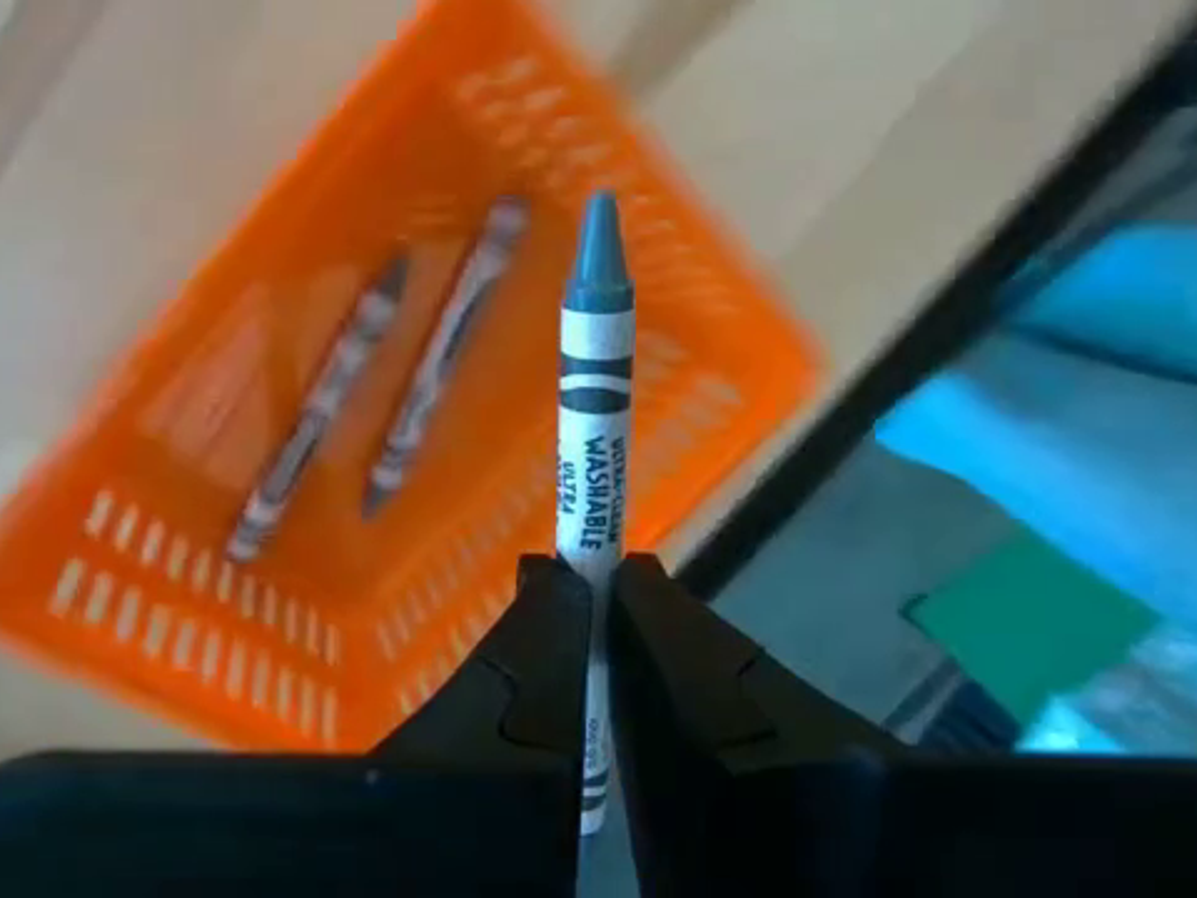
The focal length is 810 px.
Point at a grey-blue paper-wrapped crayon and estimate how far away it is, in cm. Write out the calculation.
Location: (370, 323)
Endpoints: (235, 558), (403, 261)
Size in the image = sqrt((403 - 235)**2 + (558 - 261)**2) = 341 px
Physical size ~ 9.1 cm
Distance from the camera = focal length * physical size / size in the image = 810 * 9.1 / 341 = 21.6 cm
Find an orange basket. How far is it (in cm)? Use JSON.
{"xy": [285, 649], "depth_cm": 21.0}
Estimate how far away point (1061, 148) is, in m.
0.241
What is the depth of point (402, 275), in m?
0.201
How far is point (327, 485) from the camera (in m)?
0.220
